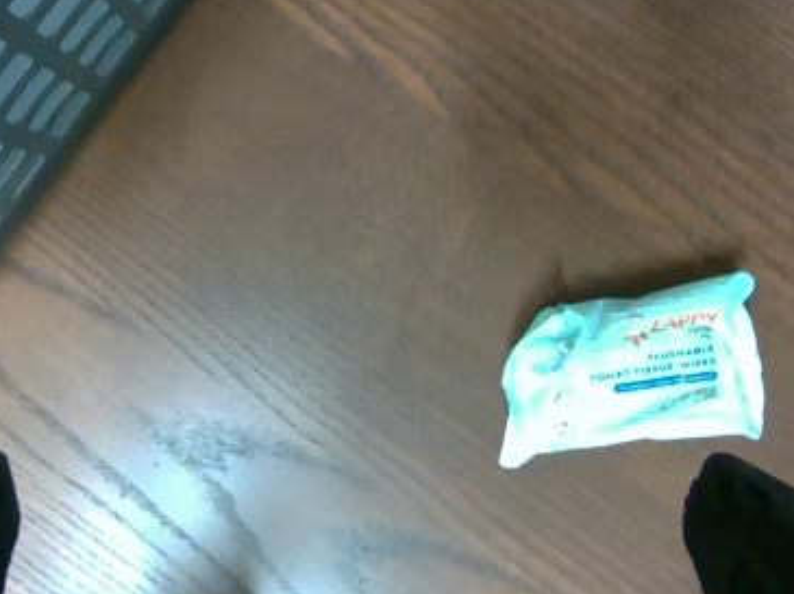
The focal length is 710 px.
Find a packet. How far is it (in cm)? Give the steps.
Position in the image: (629, 368)
Endpoints: (503, 384), (756, 354)
Size in the image = sqrt((756 - 503)^2 + (384 - 354)^2) = 255 px
Physical size: about 11.5 cm
Distance from the camera = focal length * physical size / size in the image = 710 * 11.5 / 255 = 32.0 cm
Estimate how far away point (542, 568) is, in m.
0.36
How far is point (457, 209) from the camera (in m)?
0.37
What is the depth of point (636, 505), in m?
0.36
